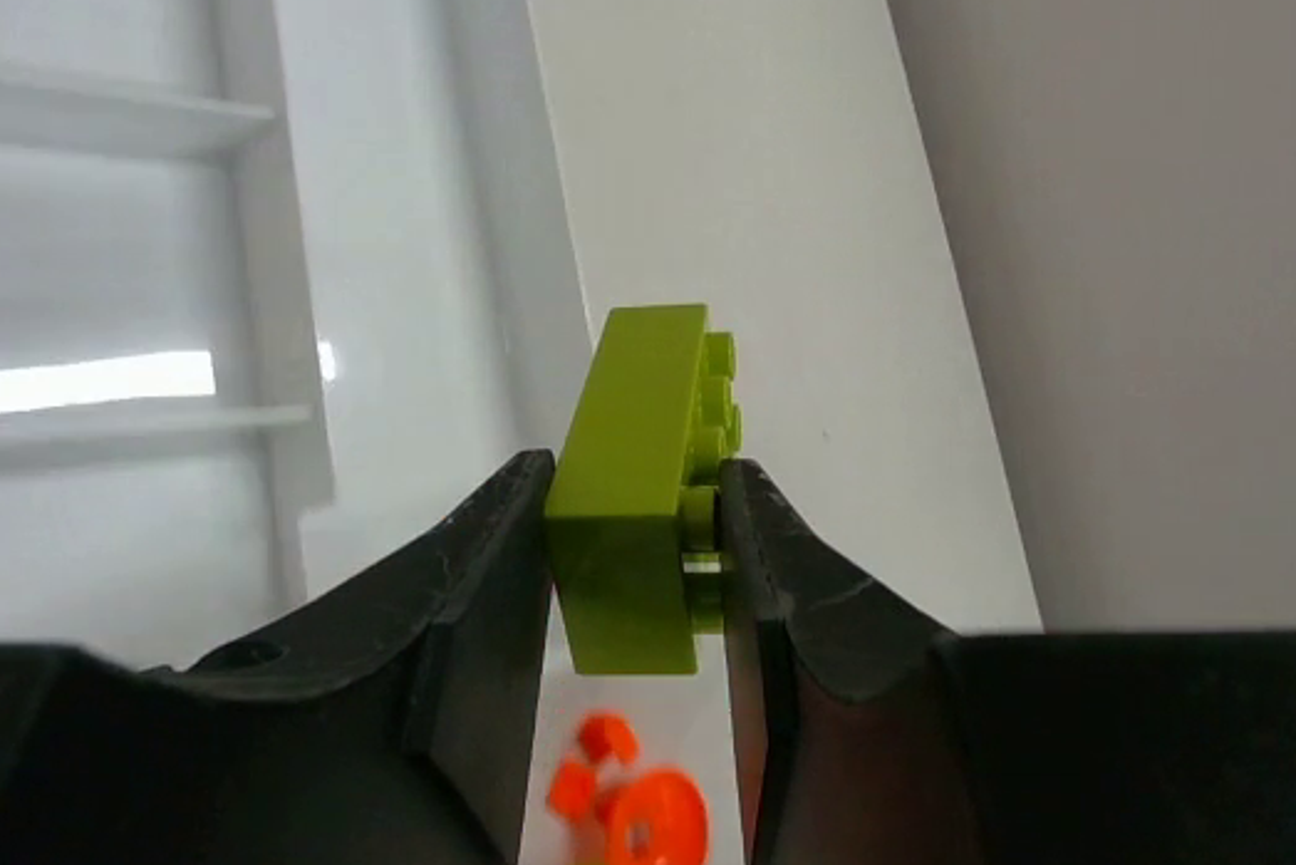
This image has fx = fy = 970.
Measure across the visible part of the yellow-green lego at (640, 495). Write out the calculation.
Real size ≈ 6.4 cm
Endpoints: (621, 672), (661, 307)
Apparent size = sqrt((661 - 621)^2 + (672 - 307)^2) = 367 px
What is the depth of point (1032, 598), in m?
0.581
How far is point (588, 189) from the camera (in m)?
0.376
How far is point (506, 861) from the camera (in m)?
0.119
